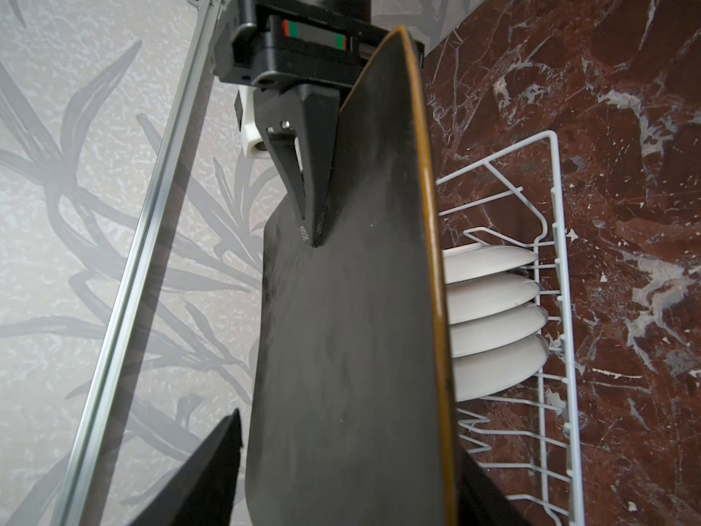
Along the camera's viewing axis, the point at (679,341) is 24.9 cm out.
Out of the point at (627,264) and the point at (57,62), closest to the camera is the point at (627,264).
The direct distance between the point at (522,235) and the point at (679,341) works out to 15.5 cm.
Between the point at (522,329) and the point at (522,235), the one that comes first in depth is the point at (522,329).
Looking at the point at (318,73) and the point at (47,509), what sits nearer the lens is the point at (318,73).
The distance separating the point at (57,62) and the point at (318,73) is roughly 59.1 cm.
